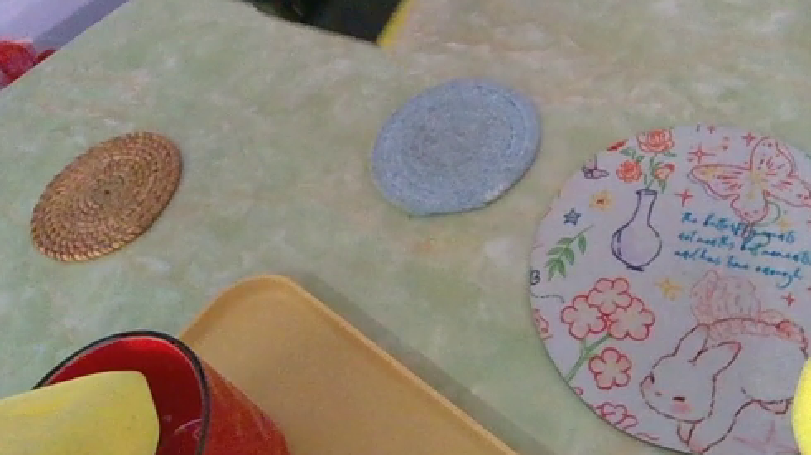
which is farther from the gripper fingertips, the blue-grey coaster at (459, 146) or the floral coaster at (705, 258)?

the blue-grey coaster

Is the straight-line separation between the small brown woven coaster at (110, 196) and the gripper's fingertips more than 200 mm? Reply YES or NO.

YES

